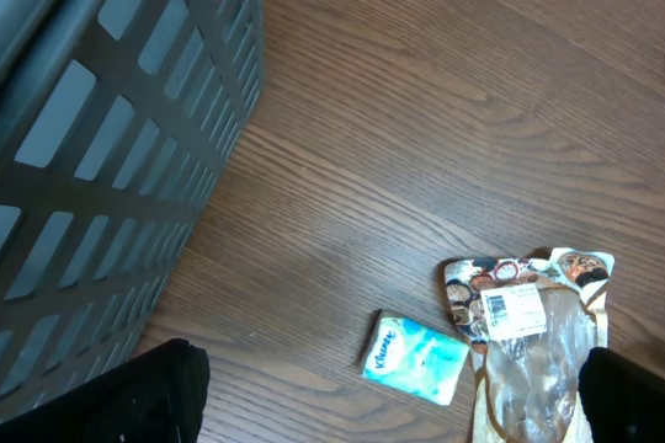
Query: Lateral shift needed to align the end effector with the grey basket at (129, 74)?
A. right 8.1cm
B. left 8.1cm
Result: B
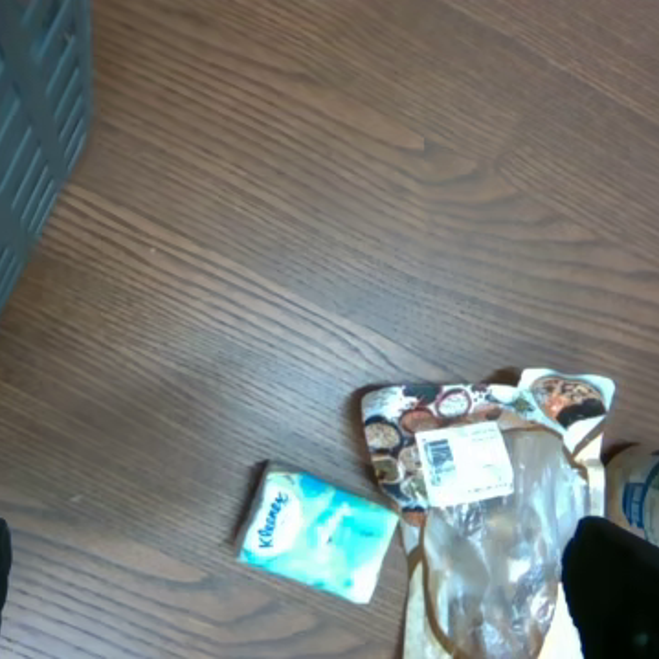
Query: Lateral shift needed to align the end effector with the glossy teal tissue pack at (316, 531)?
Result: Right 2.0cm
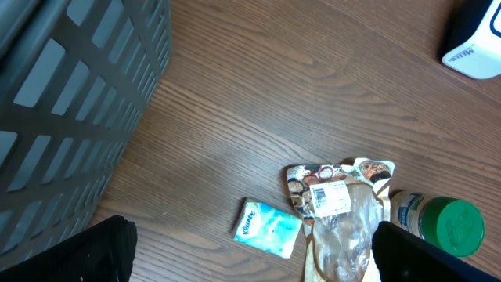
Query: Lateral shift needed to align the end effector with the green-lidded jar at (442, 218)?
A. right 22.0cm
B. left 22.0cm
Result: A
